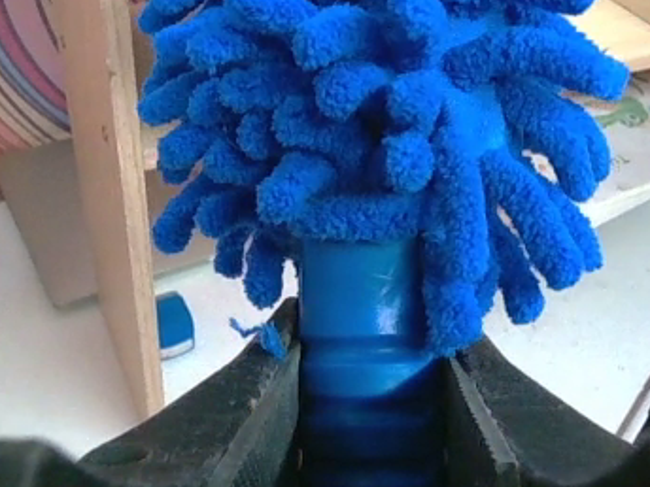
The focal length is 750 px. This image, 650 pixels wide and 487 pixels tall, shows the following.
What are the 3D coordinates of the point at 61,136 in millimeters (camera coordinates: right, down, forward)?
(-261, -106, 755)

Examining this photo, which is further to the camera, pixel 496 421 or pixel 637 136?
pixel 637 136

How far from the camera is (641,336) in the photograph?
24.52 inches

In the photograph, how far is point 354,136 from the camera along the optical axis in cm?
10.9

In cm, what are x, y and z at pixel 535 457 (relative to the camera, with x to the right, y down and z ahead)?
(2.1, 2.1, 7.3)

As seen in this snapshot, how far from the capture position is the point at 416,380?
0.372 ft

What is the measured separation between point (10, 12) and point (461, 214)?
0.658 meters

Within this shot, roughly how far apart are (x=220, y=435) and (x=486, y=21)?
2.81 inches

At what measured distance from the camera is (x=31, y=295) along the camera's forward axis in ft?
1.988

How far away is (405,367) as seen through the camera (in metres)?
0.113

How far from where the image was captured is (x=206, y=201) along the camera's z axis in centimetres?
12.7

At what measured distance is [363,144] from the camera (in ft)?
0.359

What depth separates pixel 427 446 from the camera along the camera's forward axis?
11.4 cm

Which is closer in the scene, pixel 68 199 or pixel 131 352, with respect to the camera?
pixel 131 352

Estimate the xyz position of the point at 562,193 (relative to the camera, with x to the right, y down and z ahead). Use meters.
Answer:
(0.038, -0.008, 0.117)

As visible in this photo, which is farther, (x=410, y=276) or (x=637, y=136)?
(x=637, y=136)

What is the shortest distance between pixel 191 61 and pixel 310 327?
0.150ft

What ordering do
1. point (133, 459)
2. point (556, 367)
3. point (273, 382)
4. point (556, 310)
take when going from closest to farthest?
point (133, 459), point (273, 382), point (556, 367), point (556, 310)

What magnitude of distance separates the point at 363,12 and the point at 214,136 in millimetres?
33

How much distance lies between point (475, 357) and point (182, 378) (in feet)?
1.559

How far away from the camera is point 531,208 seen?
0.111 m

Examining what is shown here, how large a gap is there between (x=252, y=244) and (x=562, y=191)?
53mm

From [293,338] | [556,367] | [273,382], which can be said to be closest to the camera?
[273,382]
